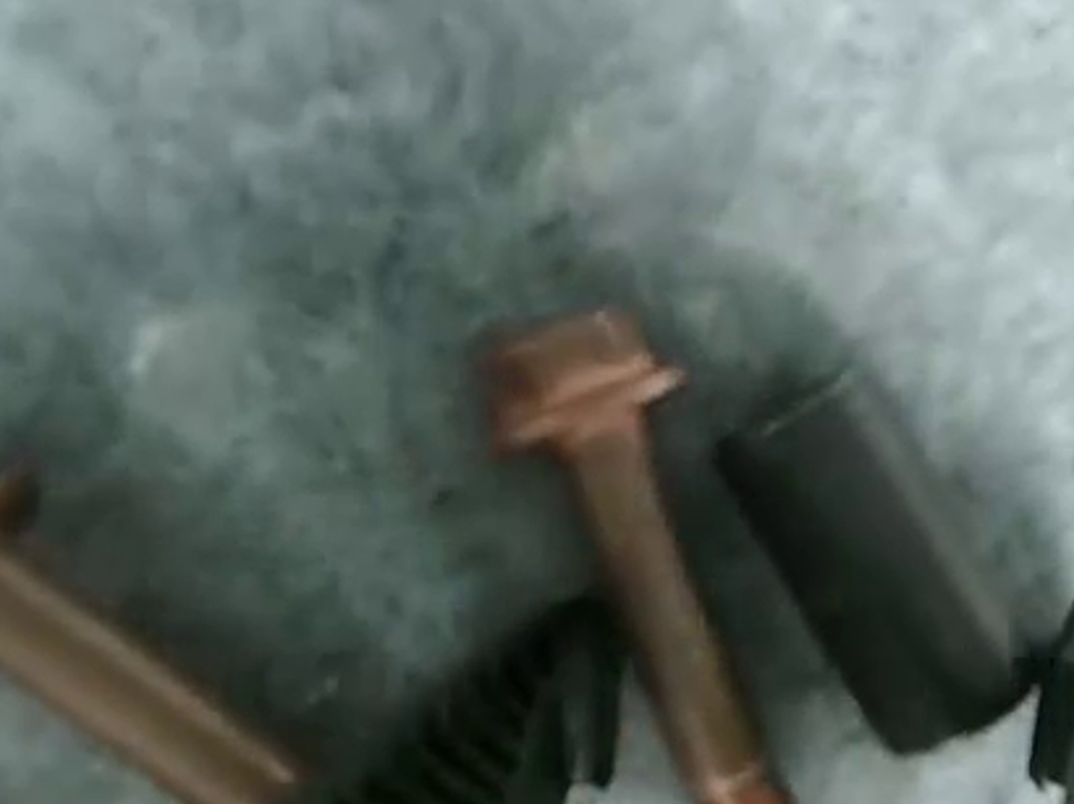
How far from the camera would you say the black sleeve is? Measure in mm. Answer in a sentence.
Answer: Measured from the camera, the black sleeve is 107 millimeters away.
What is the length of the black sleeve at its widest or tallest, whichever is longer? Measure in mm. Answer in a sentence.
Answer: The object referred to as the black sleeve is roughly 35 millimeters long.
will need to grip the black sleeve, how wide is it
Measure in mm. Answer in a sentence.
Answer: The black sleeve is approximately 16 millimeters in width.
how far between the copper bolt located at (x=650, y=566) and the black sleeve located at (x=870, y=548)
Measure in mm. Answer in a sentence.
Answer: The real-world distance between the copper bolt and the black sleeve is approximately 20 millimeters.
